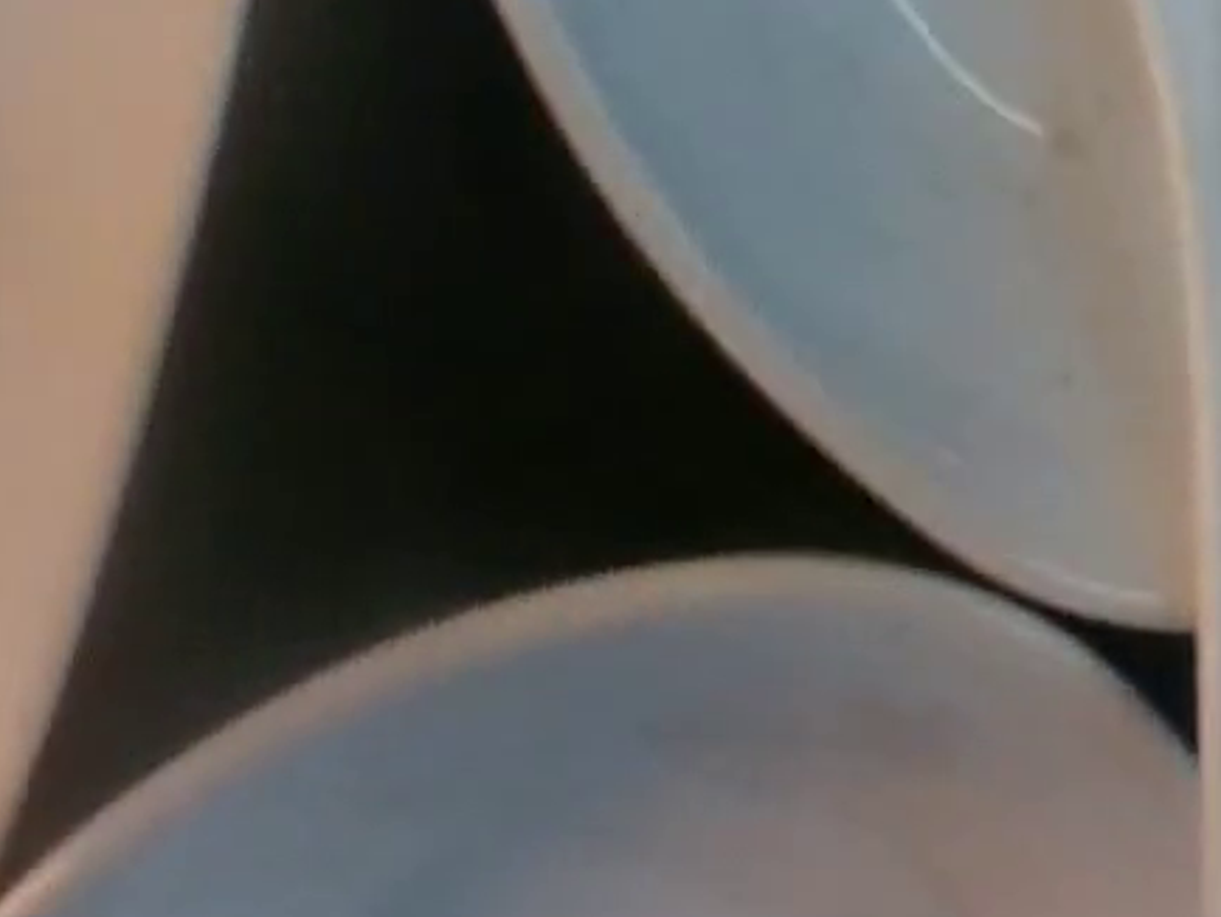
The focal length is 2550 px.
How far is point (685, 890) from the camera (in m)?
0.242
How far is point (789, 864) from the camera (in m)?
0.243
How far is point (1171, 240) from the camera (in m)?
0.224
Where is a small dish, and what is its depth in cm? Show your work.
Position in the image: (707, 853)
Edge pixels: (66, 849), (1194, 849)
Size in pixels = 1194 - 66 = 1128 px
Physical size ≈ 9.8 cm
Depth = focal length × physical size / size in pixels = 2550 × 9.8 / 1128 = 22.2 cm
